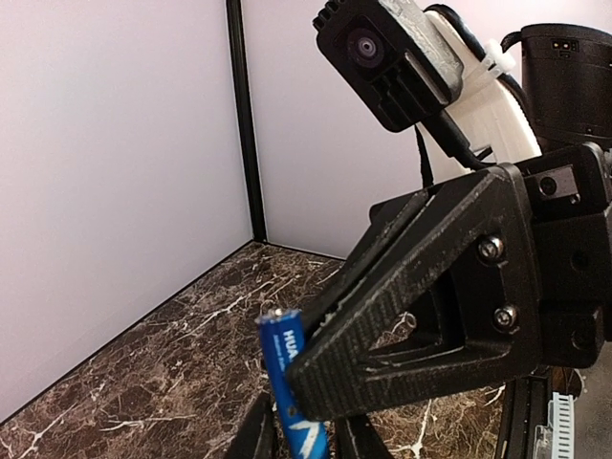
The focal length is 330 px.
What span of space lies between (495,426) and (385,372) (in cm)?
45.6

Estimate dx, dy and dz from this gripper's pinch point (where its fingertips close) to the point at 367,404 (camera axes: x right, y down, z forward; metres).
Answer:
(0.014, -0.012, -0.022)

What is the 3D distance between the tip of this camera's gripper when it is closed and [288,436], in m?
0.024

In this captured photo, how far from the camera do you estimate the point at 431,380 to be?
0.243ft

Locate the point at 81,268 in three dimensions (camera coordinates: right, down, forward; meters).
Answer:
(-0.428, 0.074, 0.551)

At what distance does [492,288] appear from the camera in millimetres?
82

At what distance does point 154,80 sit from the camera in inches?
24.75

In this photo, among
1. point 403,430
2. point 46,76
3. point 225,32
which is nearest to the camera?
point 403,430

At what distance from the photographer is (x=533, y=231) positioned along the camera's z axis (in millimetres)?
81

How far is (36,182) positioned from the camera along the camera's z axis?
45.0 centimetres

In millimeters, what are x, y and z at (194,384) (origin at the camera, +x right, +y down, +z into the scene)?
(-174, 259, 492)

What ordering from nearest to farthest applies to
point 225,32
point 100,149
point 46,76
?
point 46,76 < point 100,149 < point 225,32

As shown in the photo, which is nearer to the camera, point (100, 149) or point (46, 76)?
point (46, 76)

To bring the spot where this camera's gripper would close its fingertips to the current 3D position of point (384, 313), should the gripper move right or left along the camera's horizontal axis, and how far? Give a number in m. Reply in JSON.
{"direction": "right", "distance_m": 0.018}

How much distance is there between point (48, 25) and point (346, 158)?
0.729 metres

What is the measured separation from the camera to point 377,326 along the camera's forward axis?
0.236ft

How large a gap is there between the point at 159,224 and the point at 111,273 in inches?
6.34

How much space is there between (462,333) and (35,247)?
0.643m

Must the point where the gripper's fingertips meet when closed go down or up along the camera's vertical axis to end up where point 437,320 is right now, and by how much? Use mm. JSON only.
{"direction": "up", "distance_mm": 24}

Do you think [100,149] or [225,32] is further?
[225,32]

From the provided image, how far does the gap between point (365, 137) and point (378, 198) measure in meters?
0.155

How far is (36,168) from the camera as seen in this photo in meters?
0.446

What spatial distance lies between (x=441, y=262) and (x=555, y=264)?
4.3 centimetres

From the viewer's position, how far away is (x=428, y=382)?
0.243 ft

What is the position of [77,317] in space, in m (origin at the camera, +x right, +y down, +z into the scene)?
(-0.446, 0.176, 0.546)

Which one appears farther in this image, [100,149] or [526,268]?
[100,149]

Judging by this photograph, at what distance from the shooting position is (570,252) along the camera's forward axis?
0.241 ft
